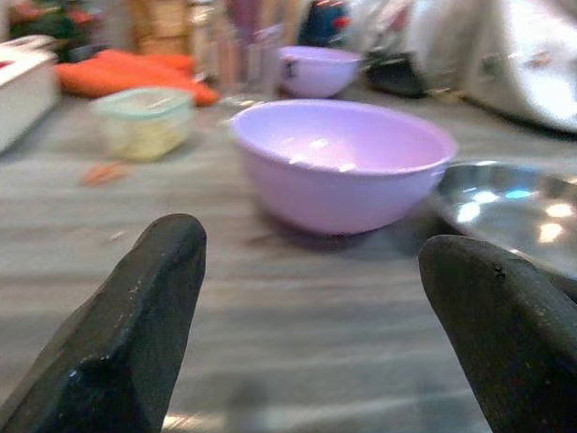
What depth would a depth sensor at the camera report for point [480, 371] in centimeters? A rough figure will do. Reply in plain English.
About 8 cm.
By what amount is point [371, 36] deeper than point [507, 39] in centimeters? A rough figure will do. Reply in plain English.
By about 17 cm.
Quick one: depth of point [273, 108] in centimeters? A rough figure will do. Reply in plain English.
Depth: 29 cm.
Distance, point [480, 371] to point [371, 36] in centimeters? A rough figure will do. Reply in plain English.
Somewhere around 70 cm.
Estimate the camera's range to point [375, 46]. Use centimeters. A rough figure will do. Reply in plain English.
Point [375, 46] sits about 67 cm away.
What distance separates point [472, 72] from the camera in centimeters? A rough figure will do. Reply in plain English.
63 cm, roughly.
Along the viewing direction, how far away is point [390, 326] in centimeters? A rough figure will do. Reply in plain English.
It's about 19 cm away.
Between point [390, 326] and point [375, 46], what's the distance in centimeters? A rough figure will do. Reply in plain English.
Roughly 61 cm.
